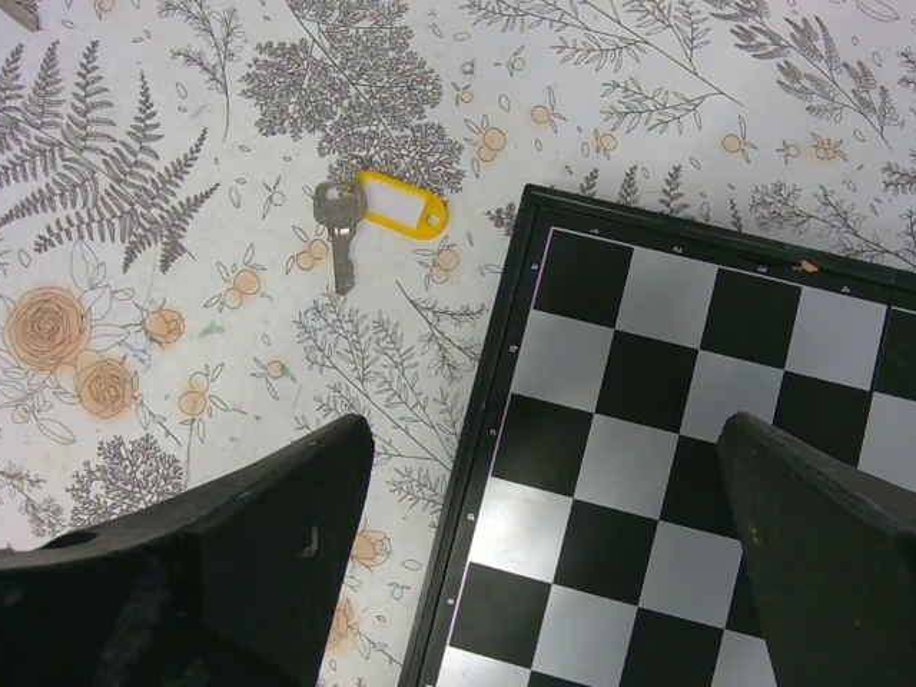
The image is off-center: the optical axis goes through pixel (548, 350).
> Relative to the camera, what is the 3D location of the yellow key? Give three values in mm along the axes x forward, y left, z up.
[283, 77, 63]
